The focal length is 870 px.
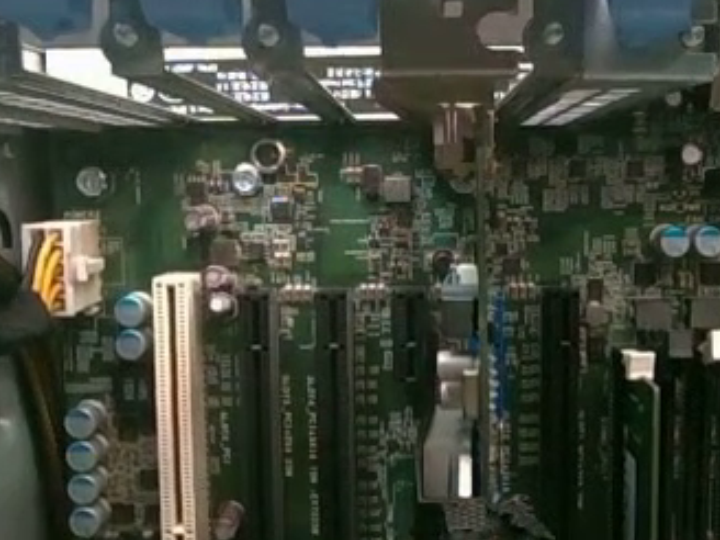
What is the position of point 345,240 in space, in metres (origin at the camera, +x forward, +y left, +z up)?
(0.237, 0.003, 0.008)

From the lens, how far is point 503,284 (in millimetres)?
234

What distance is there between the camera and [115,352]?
0.243 m

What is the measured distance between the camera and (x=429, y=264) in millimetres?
236

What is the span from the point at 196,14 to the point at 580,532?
0.181 m

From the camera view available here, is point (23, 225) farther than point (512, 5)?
Yes

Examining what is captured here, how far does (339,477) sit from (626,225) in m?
0.105

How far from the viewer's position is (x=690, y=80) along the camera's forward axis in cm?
12.2

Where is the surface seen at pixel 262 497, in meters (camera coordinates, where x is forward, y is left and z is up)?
(0.243, 0.026, -0.063)

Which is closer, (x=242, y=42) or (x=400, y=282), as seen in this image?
(x=242, y=42)

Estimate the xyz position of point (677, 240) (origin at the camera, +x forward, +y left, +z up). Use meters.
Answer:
(0.222, -0.084, 0.008)

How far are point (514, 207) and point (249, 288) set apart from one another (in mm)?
75

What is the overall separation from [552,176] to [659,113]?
3.4cm

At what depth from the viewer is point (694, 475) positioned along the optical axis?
0.759 feet

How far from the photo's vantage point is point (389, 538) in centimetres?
24.3

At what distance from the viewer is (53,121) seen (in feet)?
0.696

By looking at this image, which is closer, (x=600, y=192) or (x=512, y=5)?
(x=512, y=5)

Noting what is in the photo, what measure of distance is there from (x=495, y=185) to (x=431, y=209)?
0.019 meters

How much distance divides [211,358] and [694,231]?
0.135 metres

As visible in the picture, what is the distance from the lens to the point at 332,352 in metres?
0.236

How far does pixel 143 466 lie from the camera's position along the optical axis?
0.246 m
